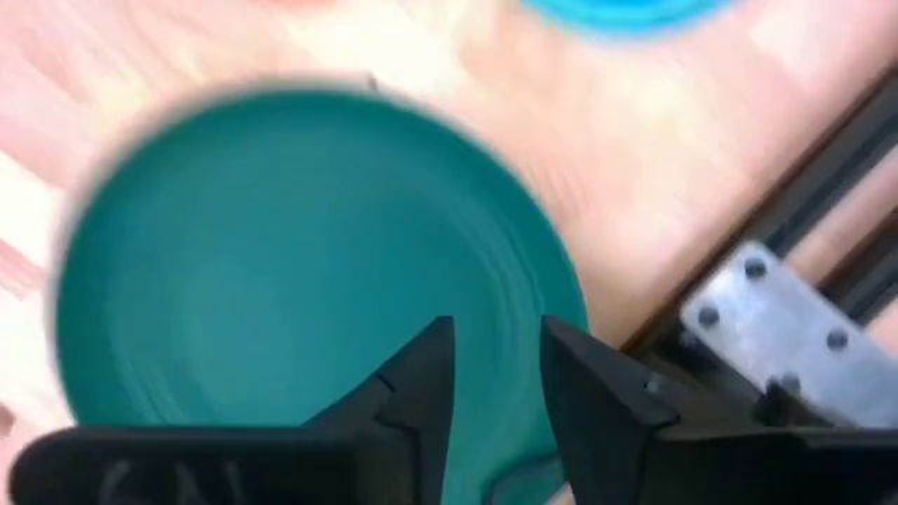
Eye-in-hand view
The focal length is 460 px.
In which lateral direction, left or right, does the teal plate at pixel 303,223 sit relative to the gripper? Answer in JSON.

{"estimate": "left"}

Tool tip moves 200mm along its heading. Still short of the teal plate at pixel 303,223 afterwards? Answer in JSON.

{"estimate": false}

